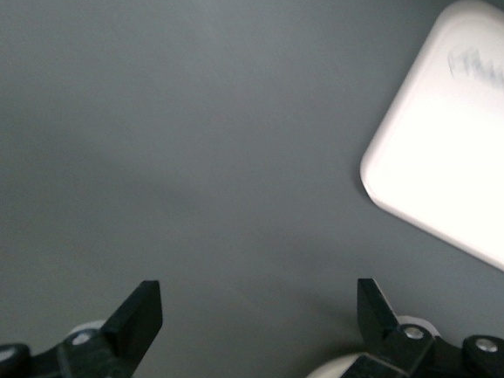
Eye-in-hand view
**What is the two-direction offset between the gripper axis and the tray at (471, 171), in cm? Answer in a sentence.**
The in-plane displacement from the gripper axis to the tray at (471, 171) amounts to 21.0 centimetres right and 4.8 centimetres up.

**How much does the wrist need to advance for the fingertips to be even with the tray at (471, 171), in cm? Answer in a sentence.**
Moving straight along its axis, the tool tip reaches the level of the tray at (471, 171) after 19.5 centimetres.

